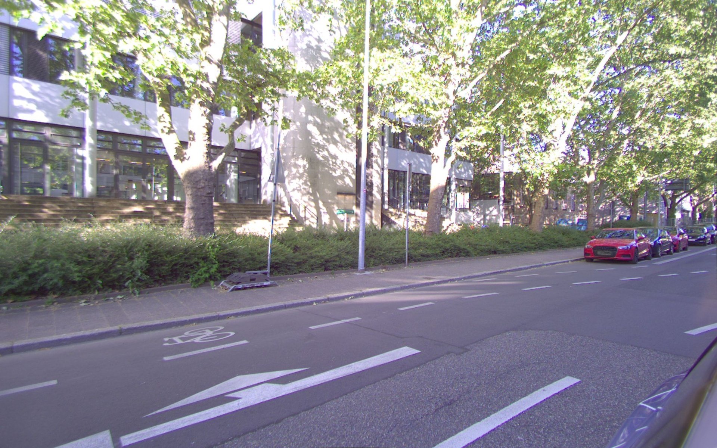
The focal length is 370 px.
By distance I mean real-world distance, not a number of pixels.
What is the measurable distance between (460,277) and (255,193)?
17.4m

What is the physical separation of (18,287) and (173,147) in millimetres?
3900

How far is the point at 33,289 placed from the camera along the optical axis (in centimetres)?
638

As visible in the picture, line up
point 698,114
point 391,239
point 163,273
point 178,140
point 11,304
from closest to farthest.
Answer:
point 11,304, point 163,273, point 178,140, point 391,239, point 698,114

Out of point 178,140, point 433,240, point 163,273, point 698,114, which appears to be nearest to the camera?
point 163,273

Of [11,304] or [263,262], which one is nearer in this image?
[11,304]

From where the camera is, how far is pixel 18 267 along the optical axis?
6.09 metres

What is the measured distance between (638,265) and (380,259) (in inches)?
381

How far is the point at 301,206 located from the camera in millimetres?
19090

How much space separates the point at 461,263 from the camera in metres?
12.9

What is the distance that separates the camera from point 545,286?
8866mm

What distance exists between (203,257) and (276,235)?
9.50ft

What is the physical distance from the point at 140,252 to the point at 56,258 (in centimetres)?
125

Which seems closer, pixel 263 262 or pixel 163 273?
pixel 163 273

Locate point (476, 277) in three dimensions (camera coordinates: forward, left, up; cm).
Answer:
(1082, -358, -162)

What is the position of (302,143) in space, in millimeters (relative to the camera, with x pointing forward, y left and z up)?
(19074, 2633, 3789)

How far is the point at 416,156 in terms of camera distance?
31.7m

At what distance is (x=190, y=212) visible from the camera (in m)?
8.49

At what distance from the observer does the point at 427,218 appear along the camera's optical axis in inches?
557

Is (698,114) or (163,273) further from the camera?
(698,114)

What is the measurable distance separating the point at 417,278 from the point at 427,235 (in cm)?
431

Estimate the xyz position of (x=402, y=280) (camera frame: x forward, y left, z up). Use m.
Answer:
(9.59, -1.27, -1.51)

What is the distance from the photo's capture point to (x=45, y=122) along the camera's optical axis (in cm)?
1630
